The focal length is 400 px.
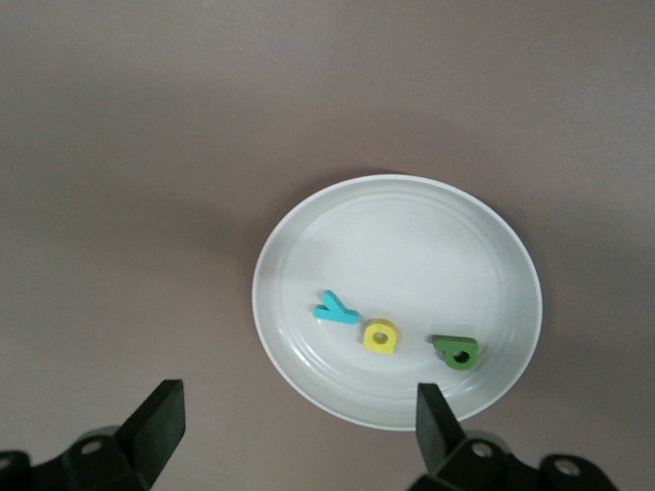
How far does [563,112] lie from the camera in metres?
0.24

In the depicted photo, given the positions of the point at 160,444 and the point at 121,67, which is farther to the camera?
the point at 121,67

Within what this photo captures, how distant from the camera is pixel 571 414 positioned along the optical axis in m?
0.30

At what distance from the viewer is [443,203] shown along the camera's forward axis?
0.25m

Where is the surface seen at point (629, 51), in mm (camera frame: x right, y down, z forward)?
(168, -110, 221)

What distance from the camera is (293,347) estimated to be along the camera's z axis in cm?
31.4

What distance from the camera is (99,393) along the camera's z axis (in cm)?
39.3

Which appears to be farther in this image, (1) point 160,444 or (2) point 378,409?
(2) point 378,409

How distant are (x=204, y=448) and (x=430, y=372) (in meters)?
0.24

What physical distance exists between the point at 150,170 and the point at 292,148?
4.50 inches

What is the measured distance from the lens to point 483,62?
23.6 cm

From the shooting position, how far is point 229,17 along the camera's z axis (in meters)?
0.26

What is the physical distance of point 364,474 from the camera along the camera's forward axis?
359 millimetres

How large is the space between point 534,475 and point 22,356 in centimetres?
47.4

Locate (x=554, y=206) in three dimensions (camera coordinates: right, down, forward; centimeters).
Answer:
(14.5, -2.7, 25.4)

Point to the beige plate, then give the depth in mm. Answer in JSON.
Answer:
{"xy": [430, 220], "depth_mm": 266}

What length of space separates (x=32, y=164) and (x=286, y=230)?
225 mm

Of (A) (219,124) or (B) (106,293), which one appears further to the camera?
(B) (106,293)
